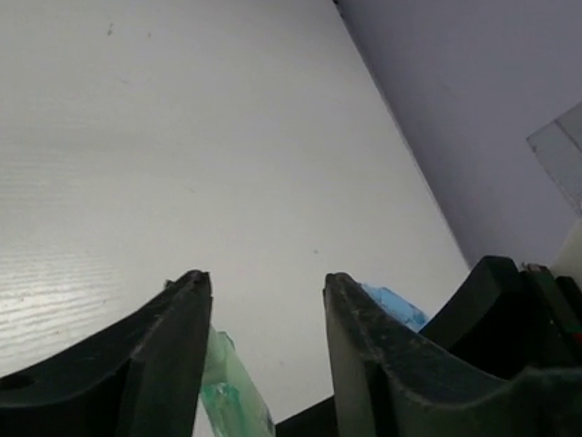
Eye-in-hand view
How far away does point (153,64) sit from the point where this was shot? Maybe 47.9 cm.
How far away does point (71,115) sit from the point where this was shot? Maybe 38.9 cm.
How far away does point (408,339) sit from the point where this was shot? Maybe 9.4 cm.
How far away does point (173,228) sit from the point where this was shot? Maybe 40.7 cm.
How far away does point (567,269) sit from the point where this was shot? Maybe 17.8 cm.
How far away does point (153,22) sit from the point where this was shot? Maybe 50.8 cm.
